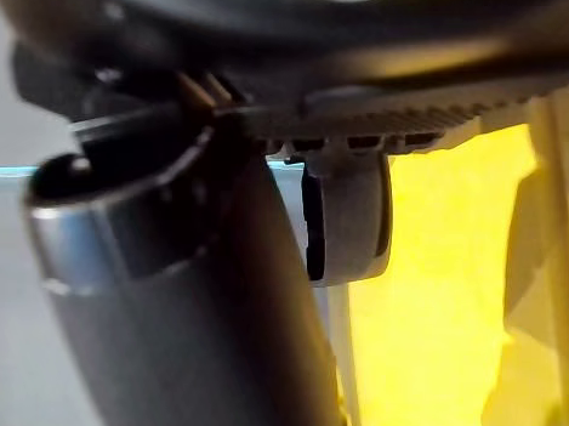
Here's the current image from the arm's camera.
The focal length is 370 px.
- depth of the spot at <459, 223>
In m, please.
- 0.133 meters
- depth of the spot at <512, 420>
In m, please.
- 0.115 meters
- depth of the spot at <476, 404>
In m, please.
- 0.132 meters
